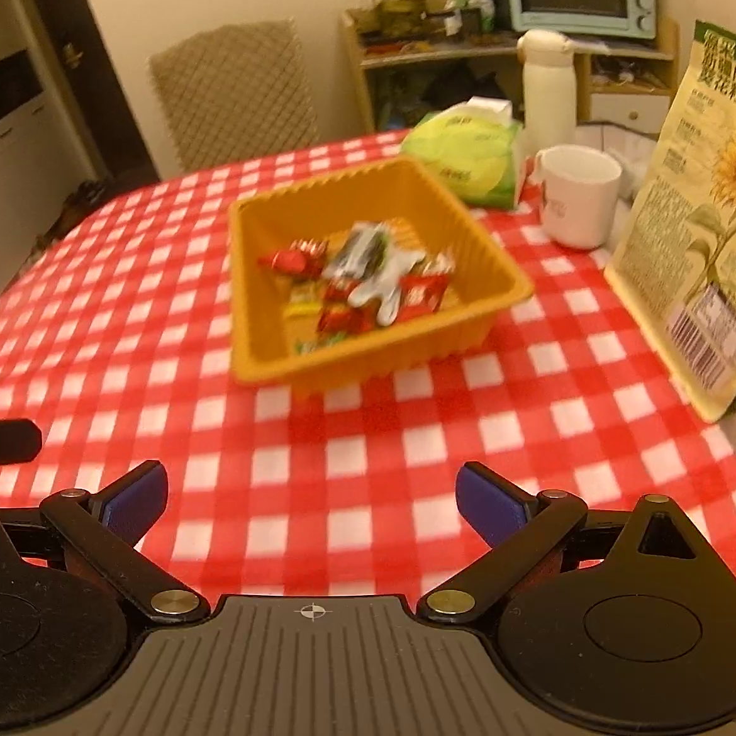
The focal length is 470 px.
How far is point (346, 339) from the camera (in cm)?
39.4
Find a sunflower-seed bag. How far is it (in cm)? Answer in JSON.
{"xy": [713, 265], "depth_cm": 24.7}
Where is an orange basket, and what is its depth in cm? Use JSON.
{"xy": [395, 192], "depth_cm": 50.3}
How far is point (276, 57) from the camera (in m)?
1.10
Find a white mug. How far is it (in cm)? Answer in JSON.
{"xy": [587, 192], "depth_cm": 36.2}
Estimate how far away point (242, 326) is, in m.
0.35
